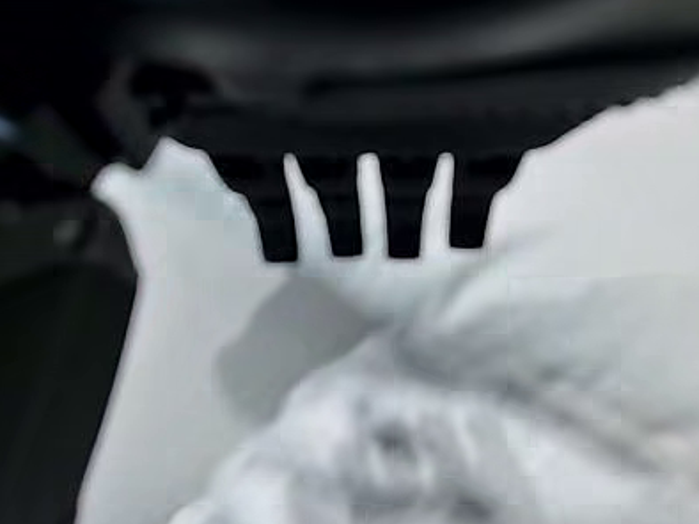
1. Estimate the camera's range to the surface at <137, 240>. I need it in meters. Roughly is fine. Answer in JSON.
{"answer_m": 0.45}
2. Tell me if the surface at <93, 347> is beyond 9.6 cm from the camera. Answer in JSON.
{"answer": false}
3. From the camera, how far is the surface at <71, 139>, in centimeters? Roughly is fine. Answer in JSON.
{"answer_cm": 6}
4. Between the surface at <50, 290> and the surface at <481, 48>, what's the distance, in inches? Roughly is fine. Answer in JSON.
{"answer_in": 2}
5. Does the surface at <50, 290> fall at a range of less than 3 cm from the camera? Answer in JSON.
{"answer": false}
